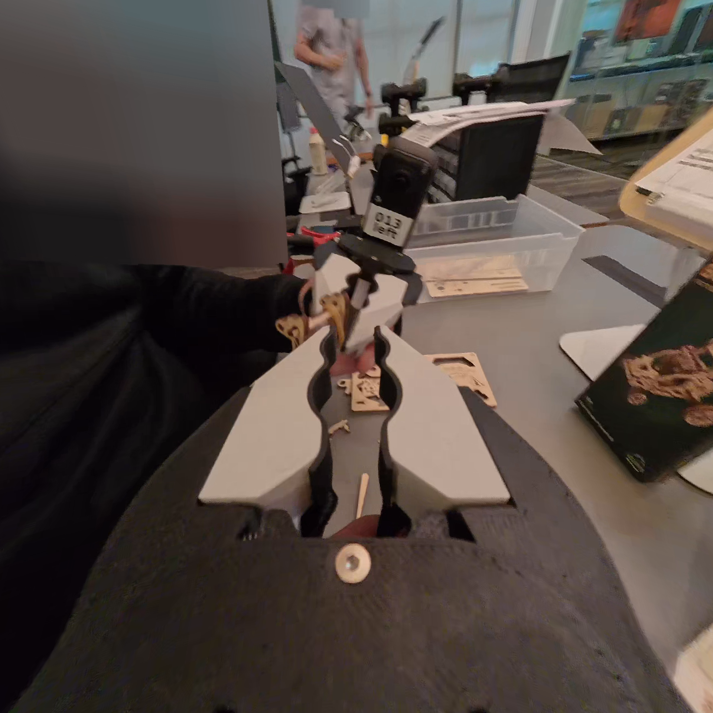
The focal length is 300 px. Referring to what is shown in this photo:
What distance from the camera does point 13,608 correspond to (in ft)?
0.56

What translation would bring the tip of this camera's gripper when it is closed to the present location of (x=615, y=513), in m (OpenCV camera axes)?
(0.214, 0.145, 0.095)

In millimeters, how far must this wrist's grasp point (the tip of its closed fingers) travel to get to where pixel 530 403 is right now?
280

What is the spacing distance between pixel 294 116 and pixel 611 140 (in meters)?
4.47

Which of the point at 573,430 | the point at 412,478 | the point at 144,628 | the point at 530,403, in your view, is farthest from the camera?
the point at 530,403

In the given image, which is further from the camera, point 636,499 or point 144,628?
point 636,499

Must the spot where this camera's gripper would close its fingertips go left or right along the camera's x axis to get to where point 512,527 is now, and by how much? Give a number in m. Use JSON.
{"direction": "right", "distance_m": 0.030}

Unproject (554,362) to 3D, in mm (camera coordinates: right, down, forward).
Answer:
(254, 8, 383)

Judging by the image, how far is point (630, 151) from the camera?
3.72m

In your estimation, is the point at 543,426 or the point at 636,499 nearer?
the point at 636,499

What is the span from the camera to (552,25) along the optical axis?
11.537ft

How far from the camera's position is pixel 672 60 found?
11.651 feet

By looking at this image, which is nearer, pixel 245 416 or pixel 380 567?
pixel 380 567

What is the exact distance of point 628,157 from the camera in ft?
11.73

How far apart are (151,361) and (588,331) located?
534mm

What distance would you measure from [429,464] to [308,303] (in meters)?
0.28

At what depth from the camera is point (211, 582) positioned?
0.154 feet

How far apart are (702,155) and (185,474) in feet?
1.63

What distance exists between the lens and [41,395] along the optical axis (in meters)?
0.20

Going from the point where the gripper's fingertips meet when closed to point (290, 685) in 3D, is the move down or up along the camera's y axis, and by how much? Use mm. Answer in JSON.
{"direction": "down", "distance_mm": 57}

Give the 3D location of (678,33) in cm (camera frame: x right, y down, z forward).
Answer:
(371.6, -372.1, 345.1)

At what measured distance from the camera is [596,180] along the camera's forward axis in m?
3.12

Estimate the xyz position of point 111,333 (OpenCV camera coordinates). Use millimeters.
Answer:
(-212, -20, 259)

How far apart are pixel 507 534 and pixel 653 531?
11.44 inches

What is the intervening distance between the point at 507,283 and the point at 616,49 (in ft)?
18.21

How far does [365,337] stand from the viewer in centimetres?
17.5

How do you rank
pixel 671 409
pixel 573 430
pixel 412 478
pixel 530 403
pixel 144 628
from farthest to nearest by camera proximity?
pixel 530 403
pixel 573 430
pixel 671 409
pixel 412 478
pixel 144 628
